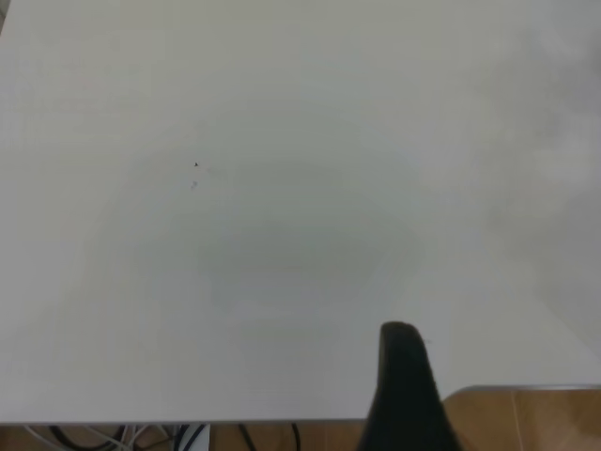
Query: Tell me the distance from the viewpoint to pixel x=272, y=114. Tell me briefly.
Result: 22.8 inches.
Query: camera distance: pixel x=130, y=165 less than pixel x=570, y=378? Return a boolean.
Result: false
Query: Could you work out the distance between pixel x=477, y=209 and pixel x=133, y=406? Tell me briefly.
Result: ~13.6 inches
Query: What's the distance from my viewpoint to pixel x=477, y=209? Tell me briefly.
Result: 21.2 inches from the camera.
